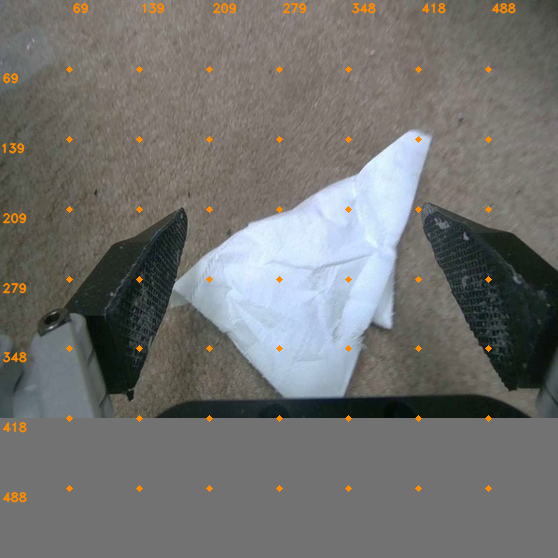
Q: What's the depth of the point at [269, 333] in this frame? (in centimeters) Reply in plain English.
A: It's 13.5 centimetres away.
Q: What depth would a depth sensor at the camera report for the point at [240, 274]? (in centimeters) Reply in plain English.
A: About 14.4 centimetres from the camera.
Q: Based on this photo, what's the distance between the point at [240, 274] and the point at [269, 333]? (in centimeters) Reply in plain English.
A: approx 2.6 centimetres
